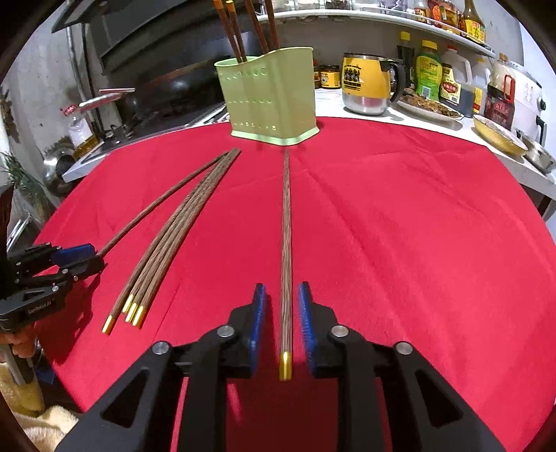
Prompt: How far is the surface at (176,174) from where the picture was taken?
Response: 265 mm

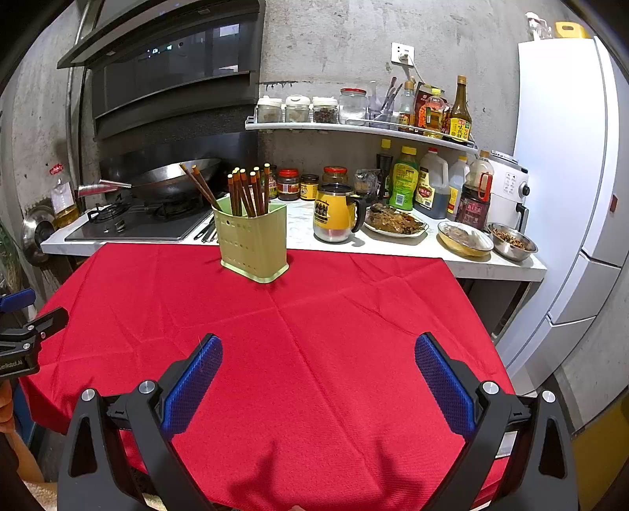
Prompt: How far is the surface at (133,121) from where the picture was taken?
Response: 681 mm

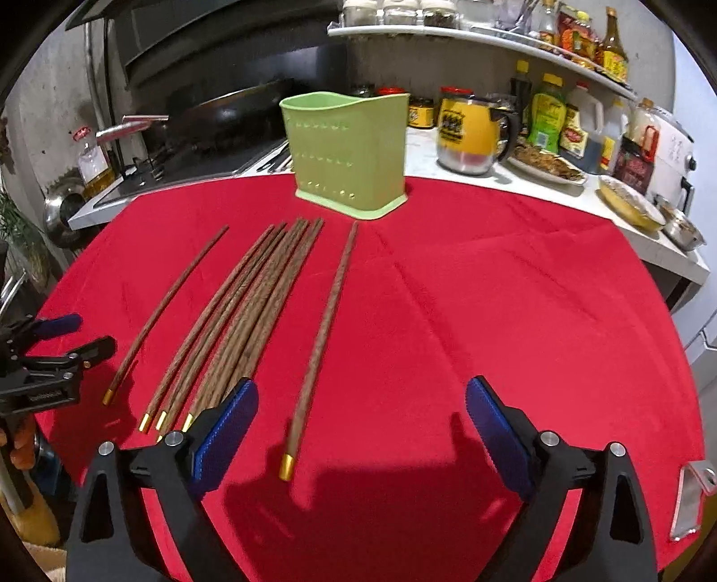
Prompt: How far is the surface at (565,123) from where the picture was taken?
Response: 459 mm

